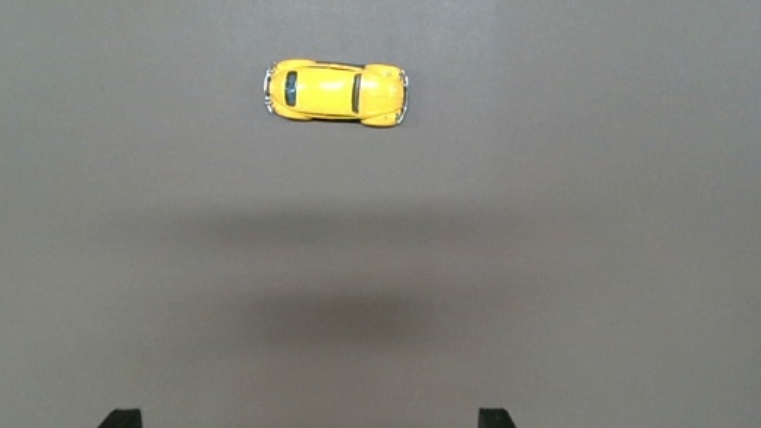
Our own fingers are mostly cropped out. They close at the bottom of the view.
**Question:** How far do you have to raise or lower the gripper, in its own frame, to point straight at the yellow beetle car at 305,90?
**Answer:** up 5.0 inches

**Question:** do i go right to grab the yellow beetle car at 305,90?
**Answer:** no

